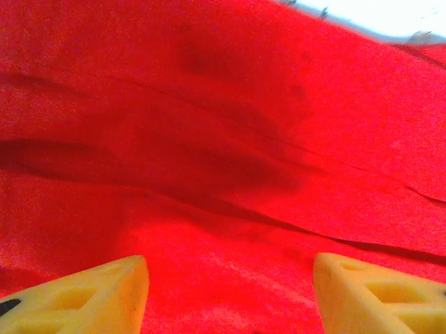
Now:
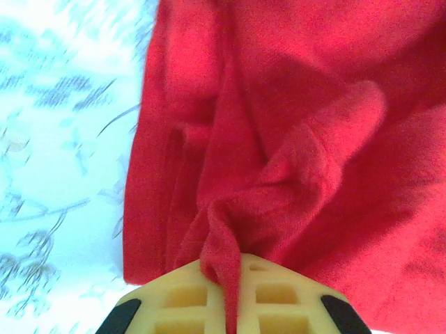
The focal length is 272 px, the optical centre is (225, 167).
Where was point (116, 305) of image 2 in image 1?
on the gripper
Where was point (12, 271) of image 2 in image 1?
out of view
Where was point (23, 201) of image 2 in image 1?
out of view
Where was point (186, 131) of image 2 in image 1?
out of view
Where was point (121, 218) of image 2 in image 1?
out of view
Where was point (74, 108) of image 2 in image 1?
out of view
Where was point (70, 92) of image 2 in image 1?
out of view
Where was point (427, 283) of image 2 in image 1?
out of view
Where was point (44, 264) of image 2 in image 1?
out of view
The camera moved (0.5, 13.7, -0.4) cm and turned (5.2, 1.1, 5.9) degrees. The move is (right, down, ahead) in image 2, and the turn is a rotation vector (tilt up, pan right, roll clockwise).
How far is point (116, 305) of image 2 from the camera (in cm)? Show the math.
Same point in image 1: it moves with the camera, so can't triangulate
Depth ≈ 6.1 cm
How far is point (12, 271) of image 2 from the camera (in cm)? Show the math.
Same point in image 1: out of view, so can't triangulate
Depth ≈ 11.6 cm
